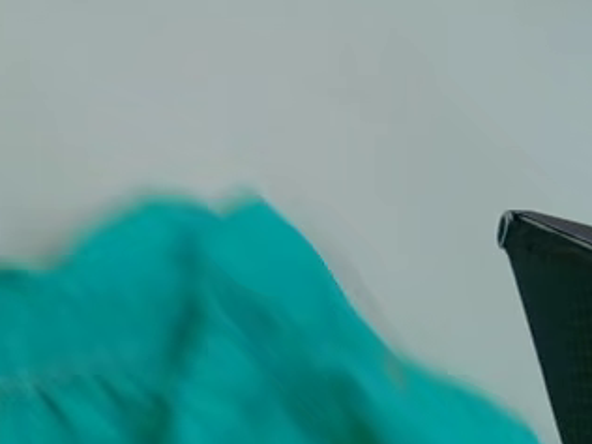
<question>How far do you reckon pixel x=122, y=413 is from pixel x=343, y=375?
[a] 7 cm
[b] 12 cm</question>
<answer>a</answer>
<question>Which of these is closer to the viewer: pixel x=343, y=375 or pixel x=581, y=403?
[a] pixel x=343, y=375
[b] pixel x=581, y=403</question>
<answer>b</answer>
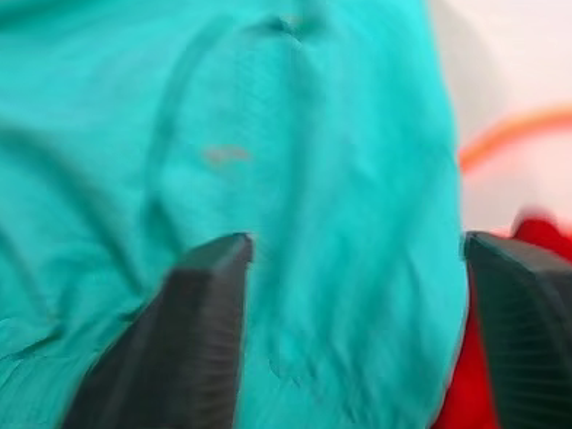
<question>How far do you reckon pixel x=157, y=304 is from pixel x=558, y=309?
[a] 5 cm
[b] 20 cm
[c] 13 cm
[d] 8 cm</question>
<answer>a</answer>
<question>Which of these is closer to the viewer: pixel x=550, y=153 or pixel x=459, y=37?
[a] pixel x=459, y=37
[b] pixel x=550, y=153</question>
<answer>b</answer>
